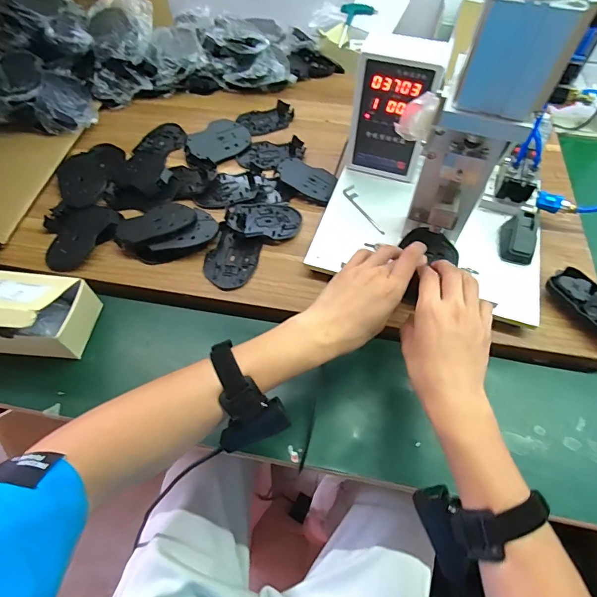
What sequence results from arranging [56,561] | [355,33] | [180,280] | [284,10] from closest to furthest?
1. [56,561]
2. [180,280]
3. [355,33]
4. [284,10]

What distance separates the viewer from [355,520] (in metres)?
0.558

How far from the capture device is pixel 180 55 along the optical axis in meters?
0.742

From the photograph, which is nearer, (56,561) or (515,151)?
(56,561)

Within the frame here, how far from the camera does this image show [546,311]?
0.510 m

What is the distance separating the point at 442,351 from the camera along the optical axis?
1.202ft

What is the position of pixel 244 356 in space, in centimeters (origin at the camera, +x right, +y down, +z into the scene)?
(-5.1, 5.4, 37.1)

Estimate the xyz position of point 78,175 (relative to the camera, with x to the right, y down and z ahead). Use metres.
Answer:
(-0.360, -0.201, 0.645)

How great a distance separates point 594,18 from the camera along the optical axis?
267 millimetres

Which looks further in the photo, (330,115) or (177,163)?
(330,115)

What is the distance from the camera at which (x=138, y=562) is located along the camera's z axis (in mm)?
533

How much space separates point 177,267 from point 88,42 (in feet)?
1.550

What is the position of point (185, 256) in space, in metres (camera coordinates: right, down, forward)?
(-0.164, -0.062, 0.574)

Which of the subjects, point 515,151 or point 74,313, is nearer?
point 74,313

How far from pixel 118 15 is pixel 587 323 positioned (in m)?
0.915

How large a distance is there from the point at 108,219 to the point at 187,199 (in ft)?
0.397

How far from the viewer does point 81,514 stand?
0.300m

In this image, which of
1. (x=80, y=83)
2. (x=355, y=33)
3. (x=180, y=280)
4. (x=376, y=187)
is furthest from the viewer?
(x=355, y=33)

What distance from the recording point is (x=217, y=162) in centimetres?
66.3

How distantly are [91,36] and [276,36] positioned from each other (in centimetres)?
36.1

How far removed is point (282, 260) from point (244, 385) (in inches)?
9.91

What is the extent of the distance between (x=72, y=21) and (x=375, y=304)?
765 mm

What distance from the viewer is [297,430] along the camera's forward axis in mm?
463
